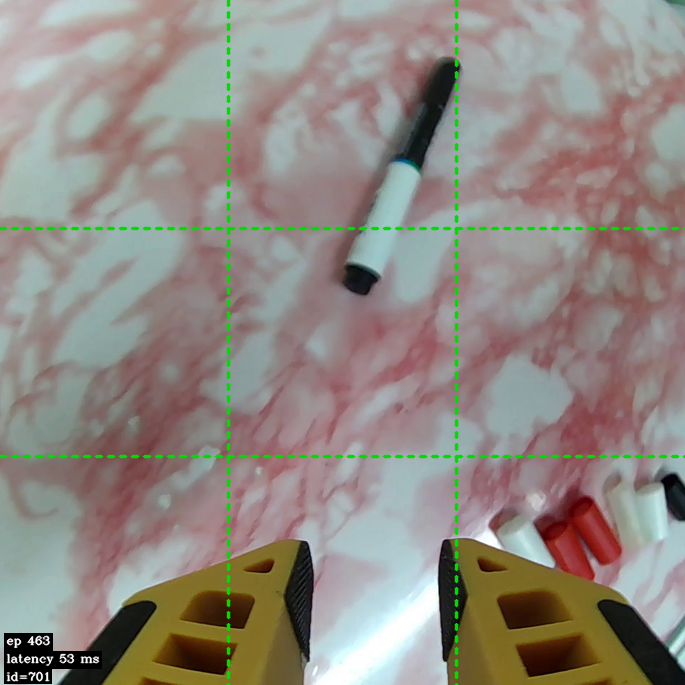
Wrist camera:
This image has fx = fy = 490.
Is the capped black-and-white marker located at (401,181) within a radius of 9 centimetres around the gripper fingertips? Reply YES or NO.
NO
